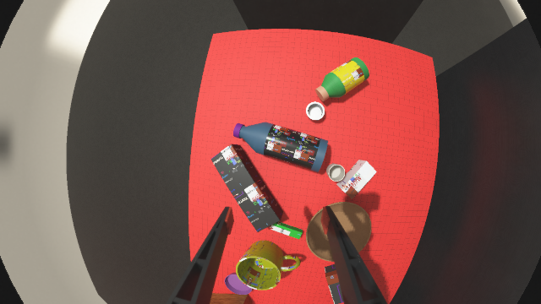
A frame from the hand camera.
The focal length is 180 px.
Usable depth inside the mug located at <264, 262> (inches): 3.0
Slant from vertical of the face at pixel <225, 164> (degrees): 90
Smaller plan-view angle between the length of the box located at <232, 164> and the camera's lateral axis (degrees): 57
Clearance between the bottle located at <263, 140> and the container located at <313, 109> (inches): 1.3
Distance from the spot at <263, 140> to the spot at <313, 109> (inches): 5.2
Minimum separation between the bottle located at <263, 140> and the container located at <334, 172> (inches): 0.7
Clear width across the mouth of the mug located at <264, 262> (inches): 3.5
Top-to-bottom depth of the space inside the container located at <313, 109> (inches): 0.7
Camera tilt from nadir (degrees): 10
